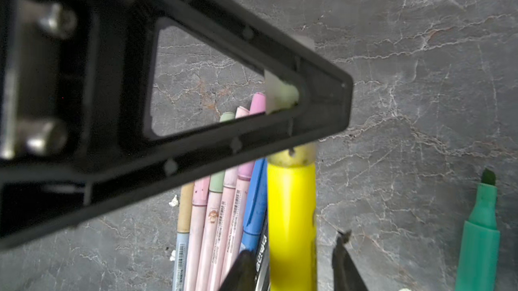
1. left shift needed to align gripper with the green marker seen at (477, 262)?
no
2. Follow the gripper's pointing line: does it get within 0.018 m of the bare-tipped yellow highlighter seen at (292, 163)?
no
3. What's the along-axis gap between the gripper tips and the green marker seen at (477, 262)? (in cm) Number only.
2.3
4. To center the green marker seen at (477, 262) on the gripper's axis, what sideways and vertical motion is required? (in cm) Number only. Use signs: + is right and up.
(9.0, -3.2)
